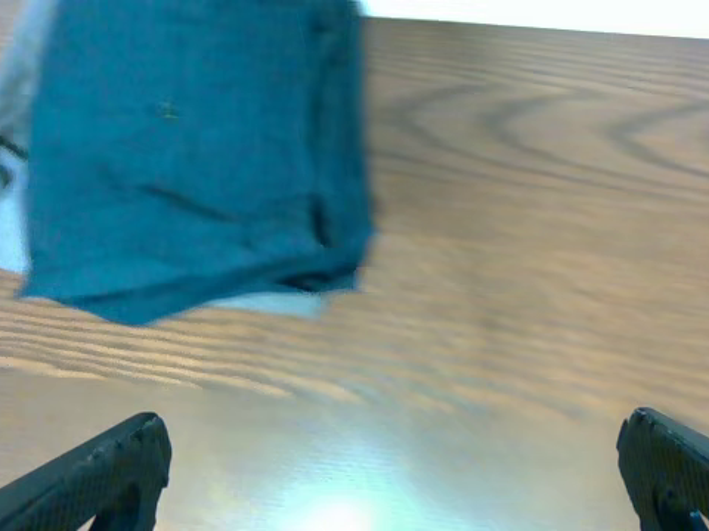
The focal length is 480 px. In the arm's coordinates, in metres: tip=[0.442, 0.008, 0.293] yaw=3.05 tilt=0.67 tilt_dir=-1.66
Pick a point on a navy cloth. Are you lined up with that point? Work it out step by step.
Navy cloth: pixel (200, 183)
Where the gripper would land, going straight down: (391, 385)
Gap right in the picture ≈ -0.152 m
Gap up in the picture ≈ 0.154 m
Picture right, in the arm's axes = (cos(yaw), sin(yaw)) = (cos(3.05), sin(3.05)) = (-0.996, 0.091)
Picture up, in the arm's axes = (-sin(yaw), cos(yaw)) = (-0.091, -0.996)
Move = gap right × picture right + gap up × picture up = -0.152 × (-0.996, 0.091) + 0.154 × (-0.091, -0.996) = (0.137, -0.167) m
New position = tip + move = (0.442, 0.008) + (0.137, -0.167) = (0.579, -0.159) m
Distance to move = √(0.137² + (-0.167)²) = 0.216 m
Lined up (within 0.02 m)? 0.216 ≥ 0.02, so no
